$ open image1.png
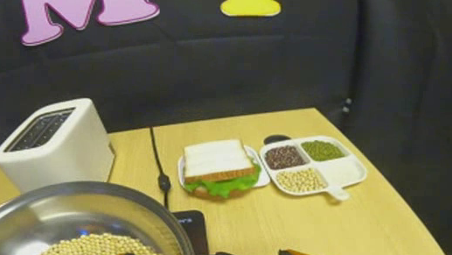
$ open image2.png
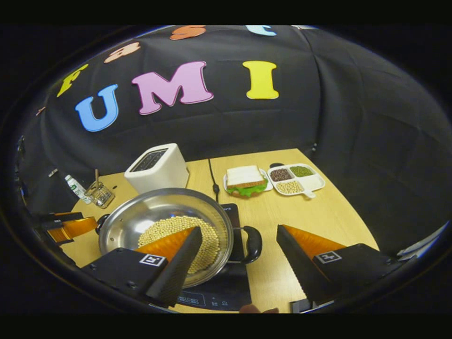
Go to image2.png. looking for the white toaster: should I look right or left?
left
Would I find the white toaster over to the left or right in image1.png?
left
